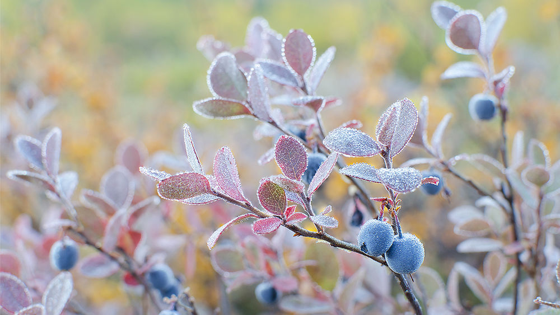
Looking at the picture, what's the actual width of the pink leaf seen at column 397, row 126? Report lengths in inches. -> 0.3 in.
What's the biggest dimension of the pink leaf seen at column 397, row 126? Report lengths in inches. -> 0.5 in.
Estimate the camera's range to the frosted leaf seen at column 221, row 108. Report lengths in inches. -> 6.9 in.
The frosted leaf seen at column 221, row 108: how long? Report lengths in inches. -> 0.6 in.
